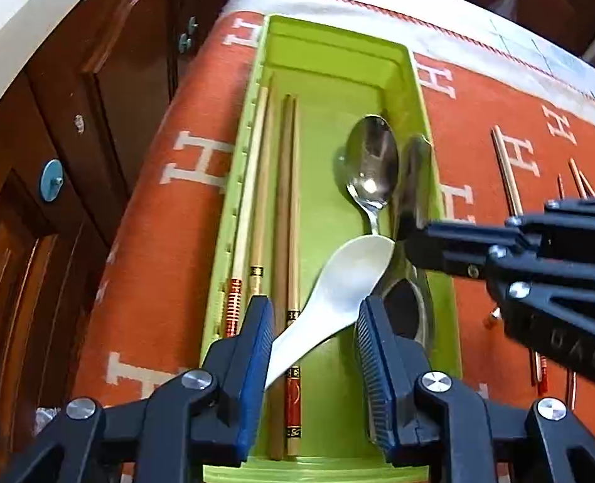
(1) Determine the additional camera distance of the spot at pixel 236,54 over the spot at pixel 477,431. Roughly is fine. Don't use digits.
Solution: Twenty-three centimetres.
(2) The spot at pixel 481,112: less than 70 centimetres from camera? Write 1 for yes and 0 for no.
Solution: 1
(3) What's the camera depth reading for the spot at pixel 380,481? Roughly is fine. Don't use digits.
Solution: Thirteen centimetres.
(4) How far apart are the spot at pixel 440,329 and the spot at pixel 380,481 in real space, point to point? Roughly is fine. Don't use digits.
Solution: Eight centimetres.
(5) How far does the spot at pixel 298,338 lie from the point of view of this shot? Roughly is fine. Don't use digits.
Solution: Nineteen centimetres.
